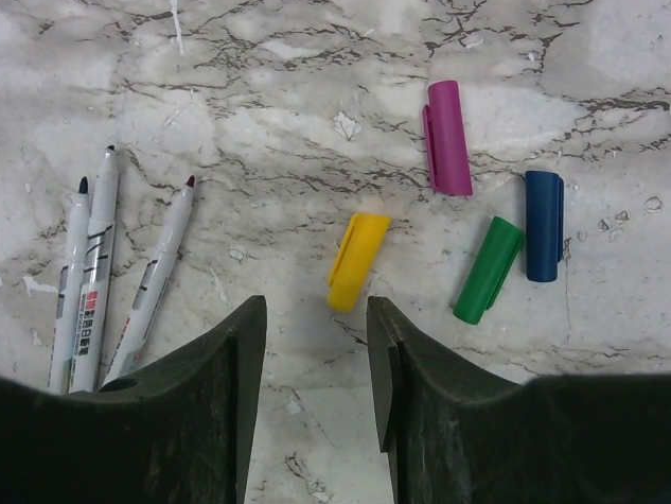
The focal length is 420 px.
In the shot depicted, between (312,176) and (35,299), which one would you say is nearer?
(312,176)

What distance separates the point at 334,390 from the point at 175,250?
90 millimetres

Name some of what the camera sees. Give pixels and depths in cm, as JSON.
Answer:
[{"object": "blue cap", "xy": [543, 224], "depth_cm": 15.2}, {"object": "yellow cap", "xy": [355, 263], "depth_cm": 16.2}, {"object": "green cap", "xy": [488, 268], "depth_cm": 15.7}, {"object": "magenta cap", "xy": [447, 138], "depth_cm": 15.1}]

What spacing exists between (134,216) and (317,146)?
8.5cm

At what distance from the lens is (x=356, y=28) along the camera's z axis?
157 millimetres

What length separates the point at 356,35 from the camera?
0.517ft

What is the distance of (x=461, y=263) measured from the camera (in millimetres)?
167

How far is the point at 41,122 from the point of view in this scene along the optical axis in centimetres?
17.6

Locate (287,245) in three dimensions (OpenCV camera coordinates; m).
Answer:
(-0.020, -0.003, 0.174)

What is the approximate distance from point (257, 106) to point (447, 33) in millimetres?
78

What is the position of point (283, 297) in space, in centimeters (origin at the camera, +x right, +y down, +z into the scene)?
(-2.2, 1.9, 17.7)

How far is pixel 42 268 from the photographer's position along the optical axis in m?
0.188

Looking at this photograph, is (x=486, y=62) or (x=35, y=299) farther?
(x=35, y=299)

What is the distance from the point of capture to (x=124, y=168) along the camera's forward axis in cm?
17.6

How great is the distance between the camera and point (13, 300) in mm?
192

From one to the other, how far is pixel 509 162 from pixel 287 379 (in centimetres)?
12.8

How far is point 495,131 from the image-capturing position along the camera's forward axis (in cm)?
15.8
